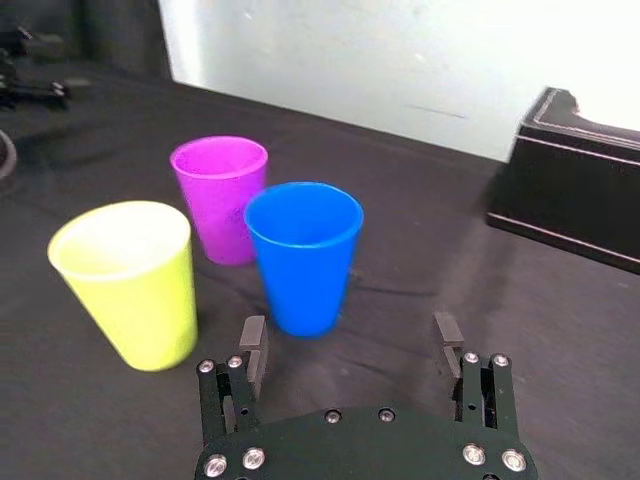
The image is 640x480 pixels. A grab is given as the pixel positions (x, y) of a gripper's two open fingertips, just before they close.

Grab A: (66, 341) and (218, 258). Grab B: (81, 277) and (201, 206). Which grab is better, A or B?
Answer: A

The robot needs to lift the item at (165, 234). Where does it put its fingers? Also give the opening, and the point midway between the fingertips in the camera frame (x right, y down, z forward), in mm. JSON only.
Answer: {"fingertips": [[47, 310], [214, 256]], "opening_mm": 85, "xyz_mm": [-99, 19, 209]}

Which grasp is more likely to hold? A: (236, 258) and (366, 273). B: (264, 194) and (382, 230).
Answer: A

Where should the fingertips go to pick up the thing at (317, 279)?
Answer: [[231, 253], [374, 253]]

